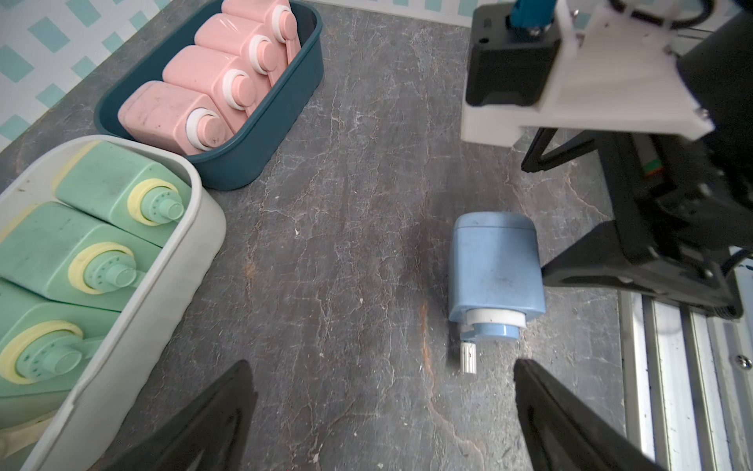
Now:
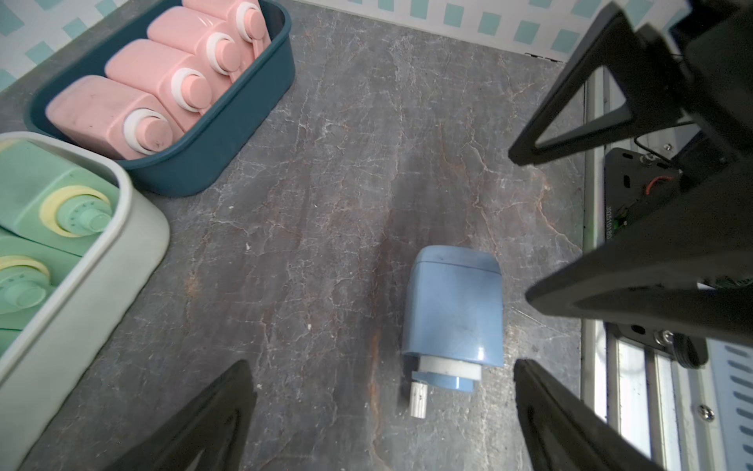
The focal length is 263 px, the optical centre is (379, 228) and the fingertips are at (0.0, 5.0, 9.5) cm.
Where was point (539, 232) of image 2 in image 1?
[570, 205]
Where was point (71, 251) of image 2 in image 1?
[147, 238]
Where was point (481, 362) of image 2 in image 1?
[524, 310]
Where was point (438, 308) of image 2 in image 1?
[478, 265]
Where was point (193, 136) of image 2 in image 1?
[246, 132]
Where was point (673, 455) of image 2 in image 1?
[714, 402]
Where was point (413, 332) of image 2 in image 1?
[458, 289]
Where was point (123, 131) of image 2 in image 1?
[186, 129]
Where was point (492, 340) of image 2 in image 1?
[532, 289]
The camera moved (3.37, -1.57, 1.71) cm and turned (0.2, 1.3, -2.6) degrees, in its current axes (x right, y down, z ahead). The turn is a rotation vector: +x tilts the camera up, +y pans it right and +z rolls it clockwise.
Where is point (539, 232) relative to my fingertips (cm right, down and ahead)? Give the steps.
Same point in image 1: (570, 205)
Lens distortion: small
Without the rotation = (570, 205) rotated by (-0.2, -1.3, 2.6) degrees = (562, 215)
Shift in x = 562 - 539 = 23 px
Pixels from centre = 562 - 379 = 183 px
Depth = (focal length * move right - pixels from centre * move ahead) / shift = (263 * 3.37 - 183 * 1.71) / 23 = (886.31 - 312.93) / 23 = 573.38 / 23 = 24.9 cm
Right of the camera = (x - centre x) * depth / focal length = (539 - 379) * 24.9 / 263 = 15.1 cm
Down from the camera = (y - centre y) * depth / focal length = (232 - 228) * 24.9 / 263 = 0.4 cm
From the fingertips = (right, down, depth) - fingertips = (15.1, 0.4, 24.9) - (0.0, 5.0, 9.5) = (15.1, -4.6, 15.4) cm
Is that point where the fingertips would close? no
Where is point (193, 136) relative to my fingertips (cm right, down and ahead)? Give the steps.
Same point in image 1: (246, 132)
Lens distortion: small
Without the rotation = (246, 132) rotated by (-0.2, -1.3, 2.6) degrees = (243, 126)
Shift in x = 243 - 193 = 50 px
Pixels from centre = 243 - 379 = -136 px
Depth = (focal length * move right - pixels from centre * move ahead) / shift = (263 * 3.37 - (-136) * 1.71) / 50 = (886.31 - (-232.56)) / 50 = 1118.87 / 50 = 22.4 cm
Right of the camera: about -15.9 cm
Down from the camera: about -7.3 cm
From the fingertips = (right, down, depth) - fingertips = (-15.9, -7.3, 22.4) - (0.0, 5.0, 9.5) = (-15.9, -12.3, 12.9) cm
Is that point where the fingertips would close? no
